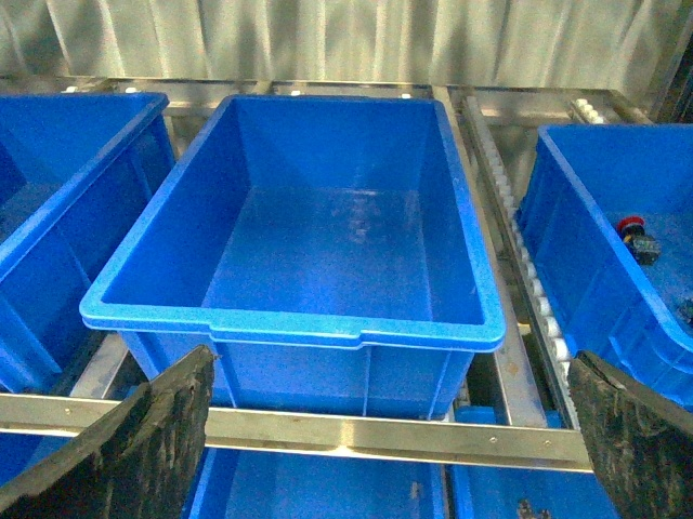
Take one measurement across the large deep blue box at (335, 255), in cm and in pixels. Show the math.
Real size ~ 35.4 cm
Edges: (119, 248), (487, 261)
Size in the image = sqrt((487 - 119)**2 + (261 - 248)**2) = 368 px
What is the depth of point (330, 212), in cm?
75.7
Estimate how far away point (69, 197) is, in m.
0.49
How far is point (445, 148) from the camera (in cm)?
60.1
